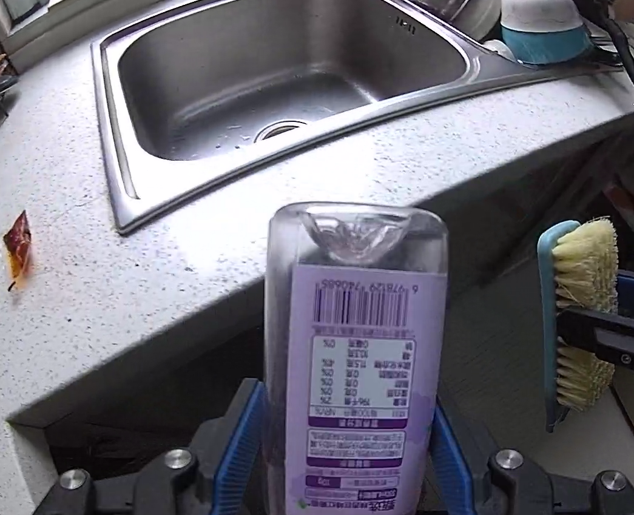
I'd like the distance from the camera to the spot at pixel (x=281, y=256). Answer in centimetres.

8.9 cm

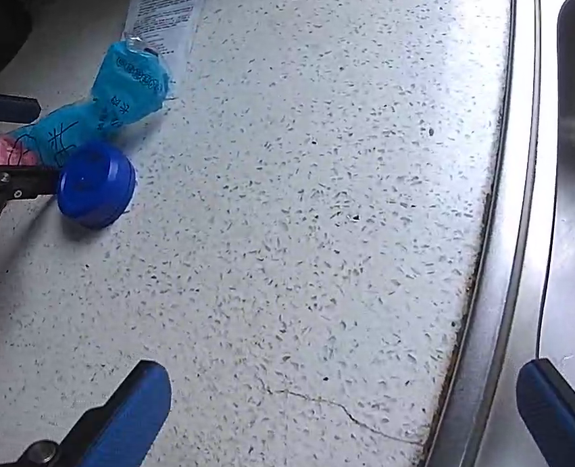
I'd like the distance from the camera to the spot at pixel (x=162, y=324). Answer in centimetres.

17.1 cm

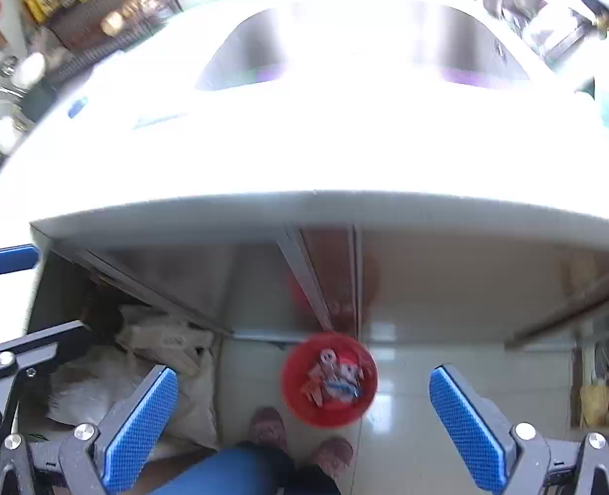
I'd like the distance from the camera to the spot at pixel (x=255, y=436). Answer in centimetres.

66.4 cm

